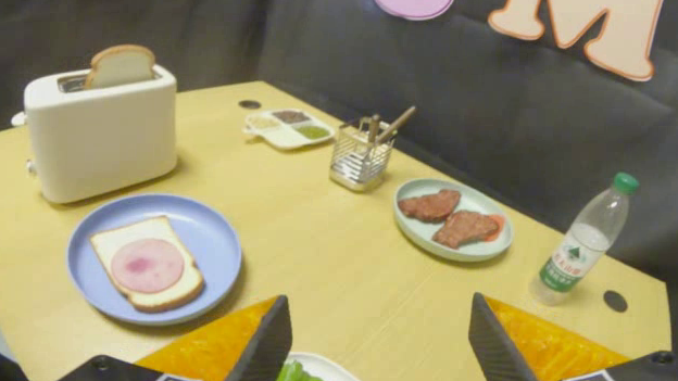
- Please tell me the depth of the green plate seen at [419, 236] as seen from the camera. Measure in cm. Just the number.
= 48.2
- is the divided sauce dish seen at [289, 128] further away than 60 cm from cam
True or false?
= True
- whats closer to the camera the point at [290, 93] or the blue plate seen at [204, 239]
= blue plate seen at [204, 239]
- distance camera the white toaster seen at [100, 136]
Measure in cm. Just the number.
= 38.2
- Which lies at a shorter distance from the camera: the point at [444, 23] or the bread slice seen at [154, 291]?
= bread slice seen at [154, 291]
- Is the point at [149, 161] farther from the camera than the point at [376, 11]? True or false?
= False
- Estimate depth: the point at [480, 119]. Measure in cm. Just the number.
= 73.1
